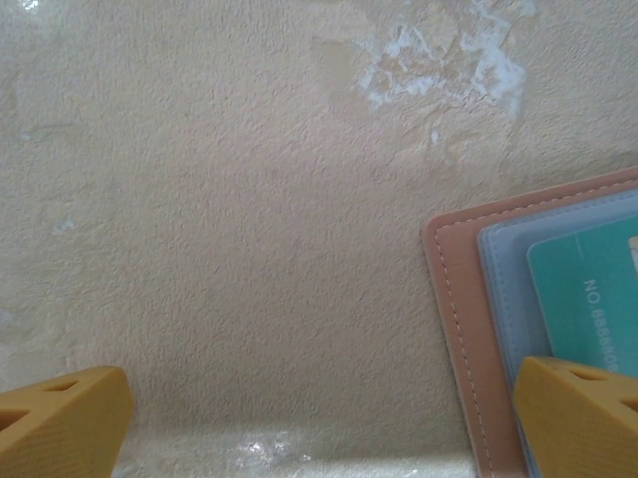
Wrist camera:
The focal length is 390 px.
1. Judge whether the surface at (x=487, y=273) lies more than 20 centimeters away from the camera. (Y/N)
N
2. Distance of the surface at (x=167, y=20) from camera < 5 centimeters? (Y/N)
N
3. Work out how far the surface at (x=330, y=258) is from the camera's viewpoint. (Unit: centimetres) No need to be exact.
10 centimeters
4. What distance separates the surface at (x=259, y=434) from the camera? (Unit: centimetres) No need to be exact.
10 centimeters
